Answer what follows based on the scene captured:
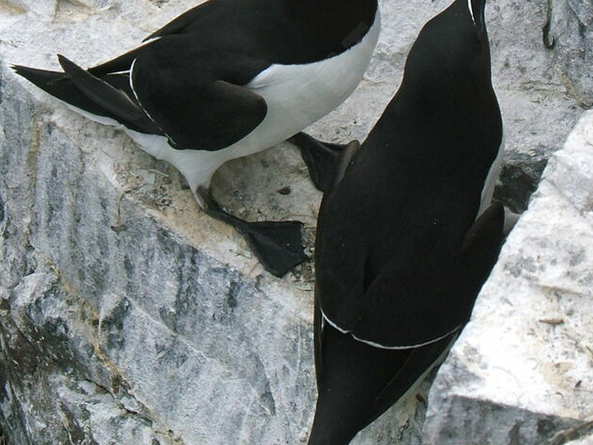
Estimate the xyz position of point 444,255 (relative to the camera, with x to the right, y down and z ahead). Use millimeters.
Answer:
(315, 71, 2586)

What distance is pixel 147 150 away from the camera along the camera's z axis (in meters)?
3.24

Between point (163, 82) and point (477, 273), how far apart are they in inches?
37.5

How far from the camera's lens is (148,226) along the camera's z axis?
10.4 ft

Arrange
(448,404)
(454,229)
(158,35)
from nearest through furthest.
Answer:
1. (448,404)
2. (454,229)
3. (158,35)

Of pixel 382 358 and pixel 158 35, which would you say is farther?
pixel 158 35

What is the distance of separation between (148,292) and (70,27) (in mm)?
875

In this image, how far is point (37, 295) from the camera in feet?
11.6

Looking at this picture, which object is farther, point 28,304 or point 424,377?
point 28,304

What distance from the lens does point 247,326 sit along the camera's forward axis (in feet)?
9.83

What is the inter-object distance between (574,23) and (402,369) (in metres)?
1.26

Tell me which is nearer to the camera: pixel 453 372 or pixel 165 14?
pixel 453 372

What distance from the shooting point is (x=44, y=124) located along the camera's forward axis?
337 cm

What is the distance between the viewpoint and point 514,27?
347 cm

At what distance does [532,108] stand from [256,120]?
82cm

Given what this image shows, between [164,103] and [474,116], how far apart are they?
31.4 inches

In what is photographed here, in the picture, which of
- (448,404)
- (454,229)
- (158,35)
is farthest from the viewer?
(158,35)

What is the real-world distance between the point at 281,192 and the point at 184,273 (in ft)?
1.21

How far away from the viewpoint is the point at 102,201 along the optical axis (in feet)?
10.7

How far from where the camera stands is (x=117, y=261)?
3301 mm

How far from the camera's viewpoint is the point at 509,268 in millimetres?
2234

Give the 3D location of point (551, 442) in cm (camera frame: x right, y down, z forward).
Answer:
(43, 37, 205)

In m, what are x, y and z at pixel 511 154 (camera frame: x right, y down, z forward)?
(0.55, -0.17, 3.12)
